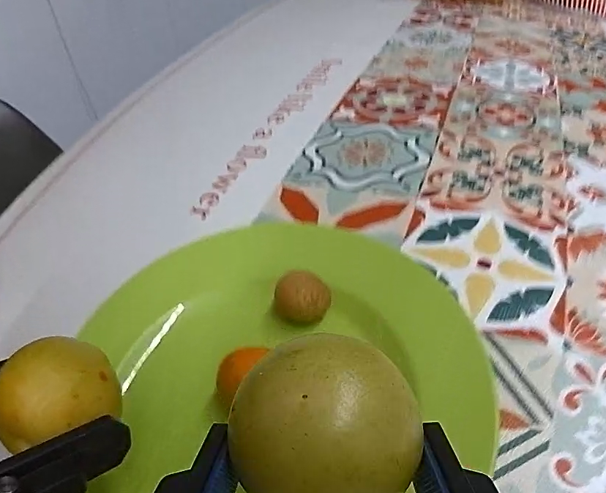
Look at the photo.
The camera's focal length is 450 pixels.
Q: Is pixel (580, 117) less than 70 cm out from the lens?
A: yes
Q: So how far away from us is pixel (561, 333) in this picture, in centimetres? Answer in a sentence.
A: In this image, the depth of pixel (561, 333) is roughly 20 cm.
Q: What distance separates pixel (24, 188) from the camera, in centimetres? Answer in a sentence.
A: Pixel (24, 188) has a depth from the camera of 46 cm.
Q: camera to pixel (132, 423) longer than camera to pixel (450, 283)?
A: no
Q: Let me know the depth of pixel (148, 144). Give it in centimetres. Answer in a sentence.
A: The distance from the camera to pixel (148, 144) is 43 cm.
